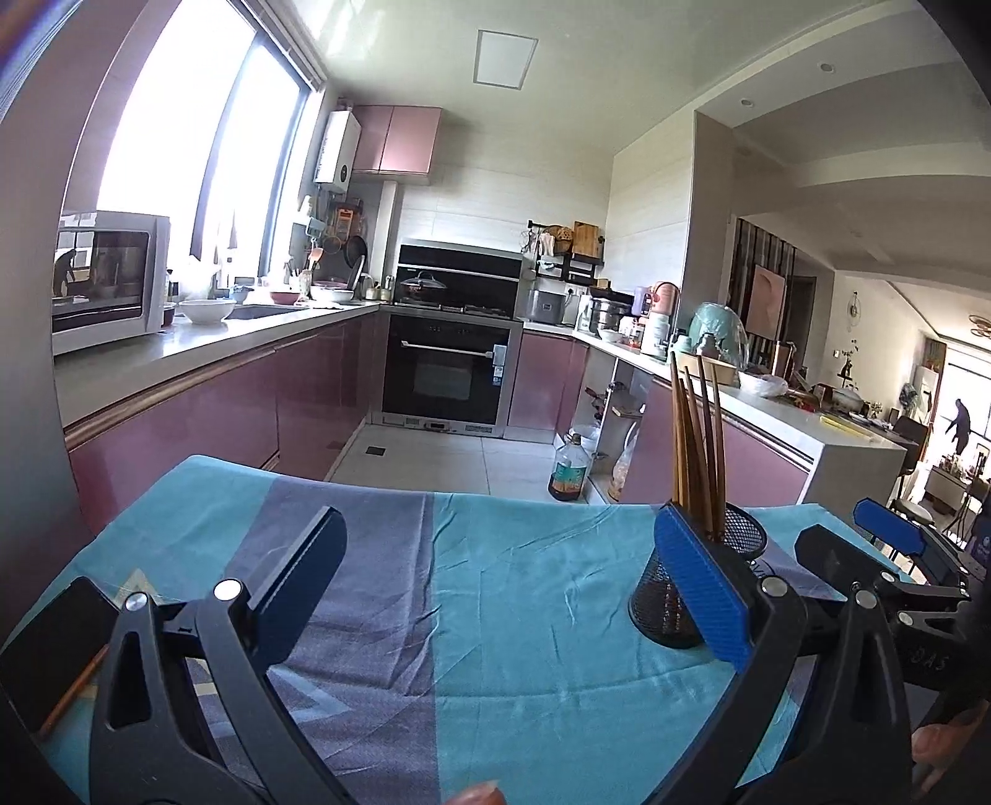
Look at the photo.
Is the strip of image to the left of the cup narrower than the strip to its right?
No
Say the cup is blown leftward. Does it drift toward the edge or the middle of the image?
The middle
